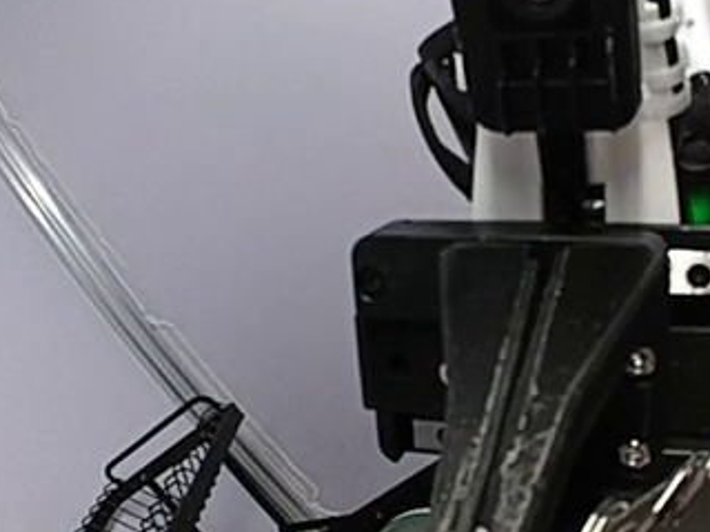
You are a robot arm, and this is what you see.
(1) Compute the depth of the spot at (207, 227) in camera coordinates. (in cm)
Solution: 87.0
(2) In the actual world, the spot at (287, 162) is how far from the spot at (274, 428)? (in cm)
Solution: 37.1
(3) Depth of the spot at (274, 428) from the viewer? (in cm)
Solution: 97.4
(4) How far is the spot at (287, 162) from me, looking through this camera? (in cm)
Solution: 80.0
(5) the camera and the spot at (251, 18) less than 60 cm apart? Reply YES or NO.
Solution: NO
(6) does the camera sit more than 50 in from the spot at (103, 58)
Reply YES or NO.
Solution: NO
